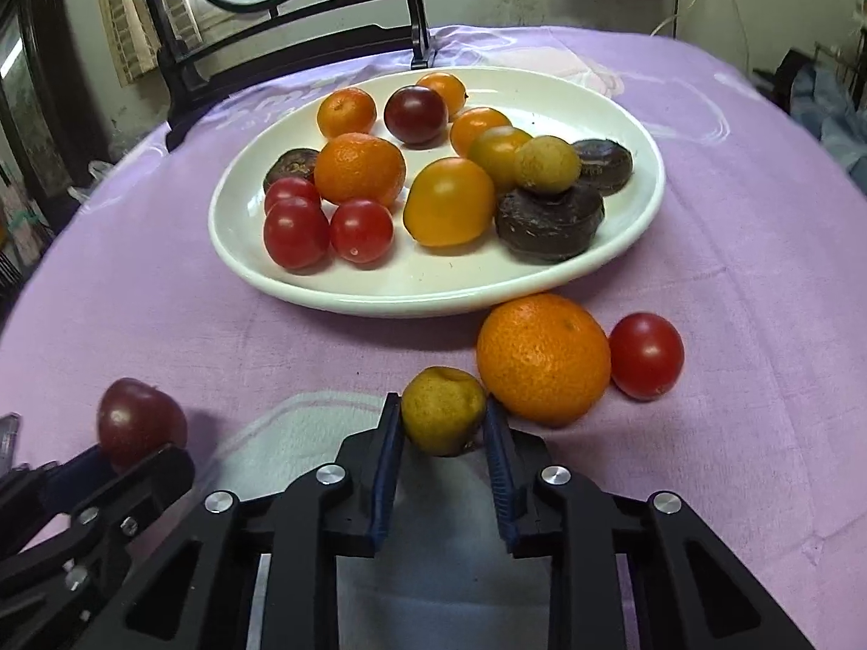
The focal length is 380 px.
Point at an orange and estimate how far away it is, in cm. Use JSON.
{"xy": [541, 350], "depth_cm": 10.3}
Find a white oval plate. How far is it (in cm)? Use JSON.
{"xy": [416, 281], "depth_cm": 15.7}
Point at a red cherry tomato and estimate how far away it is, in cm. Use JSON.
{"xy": [646, 345], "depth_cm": 11.0}
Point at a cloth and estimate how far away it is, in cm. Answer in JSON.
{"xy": [747, 426], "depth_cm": 10.5}
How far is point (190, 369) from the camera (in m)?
0.151
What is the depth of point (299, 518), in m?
0.063
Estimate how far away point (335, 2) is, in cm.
30.0
